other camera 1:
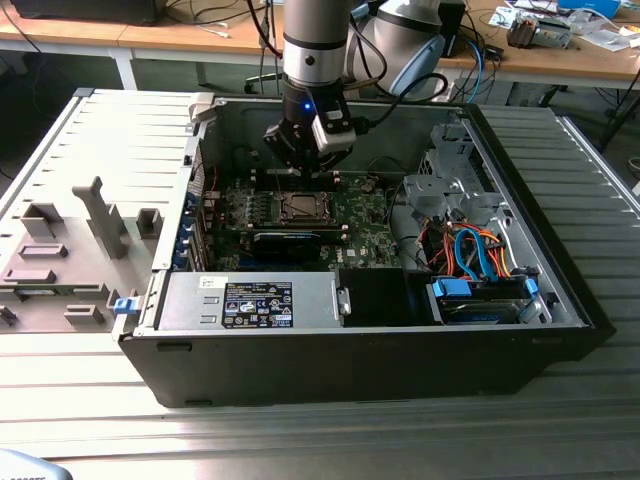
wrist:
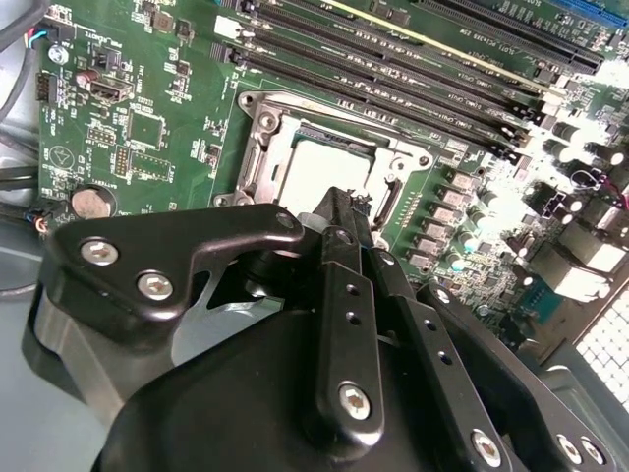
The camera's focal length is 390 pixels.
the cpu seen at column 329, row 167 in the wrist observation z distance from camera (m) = 0.196
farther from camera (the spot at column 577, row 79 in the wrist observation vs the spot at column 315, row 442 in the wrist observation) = spot at column 577, row 79 in the wrist observation
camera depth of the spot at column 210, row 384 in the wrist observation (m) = 0.065
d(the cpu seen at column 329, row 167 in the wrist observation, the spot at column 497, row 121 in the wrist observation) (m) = 0.085
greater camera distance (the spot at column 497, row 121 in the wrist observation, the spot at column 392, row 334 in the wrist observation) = spot at column 497, row 121 in the wrist observation
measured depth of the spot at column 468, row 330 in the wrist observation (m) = 0.106
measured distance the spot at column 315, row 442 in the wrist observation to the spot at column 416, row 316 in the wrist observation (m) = 0.043
